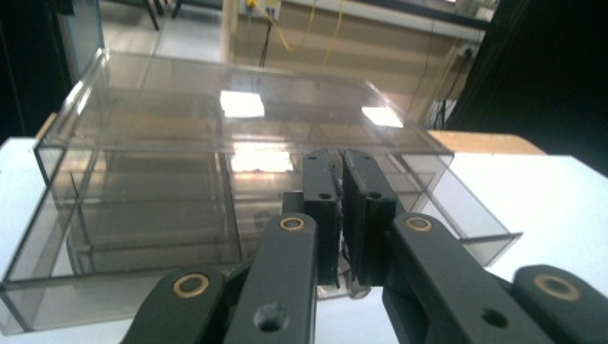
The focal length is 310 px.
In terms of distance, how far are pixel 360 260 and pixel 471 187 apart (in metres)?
0.360

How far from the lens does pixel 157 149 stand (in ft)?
0.485

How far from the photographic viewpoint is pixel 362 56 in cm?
154.8

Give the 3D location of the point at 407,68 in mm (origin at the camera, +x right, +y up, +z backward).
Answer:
(557, 559, -1666)

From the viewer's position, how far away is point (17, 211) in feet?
0.730

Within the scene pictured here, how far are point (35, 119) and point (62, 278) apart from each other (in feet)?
4.254

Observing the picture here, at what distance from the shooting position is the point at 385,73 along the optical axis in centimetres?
164.7

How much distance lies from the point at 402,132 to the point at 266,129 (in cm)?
10.0

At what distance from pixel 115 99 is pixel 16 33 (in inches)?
43.91

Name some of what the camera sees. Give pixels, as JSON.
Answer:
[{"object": "box", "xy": [179, 194]}]

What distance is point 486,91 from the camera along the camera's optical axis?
136.5cm

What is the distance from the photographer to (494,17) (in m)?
1.321

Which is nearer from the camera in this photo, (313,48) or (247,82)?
(247,82)

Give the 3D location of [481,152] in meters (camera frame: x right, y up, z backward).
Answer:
(0.304, 0.034, -0.533)

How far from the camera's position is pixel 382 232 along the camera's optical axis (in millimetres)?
83

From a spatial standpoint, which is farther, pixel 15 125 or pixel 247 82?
pixel 15 125

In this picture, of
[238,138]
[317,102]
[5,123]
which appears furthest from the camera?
[5,123]

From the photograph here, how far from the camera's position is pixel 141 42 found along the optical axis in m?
2.343
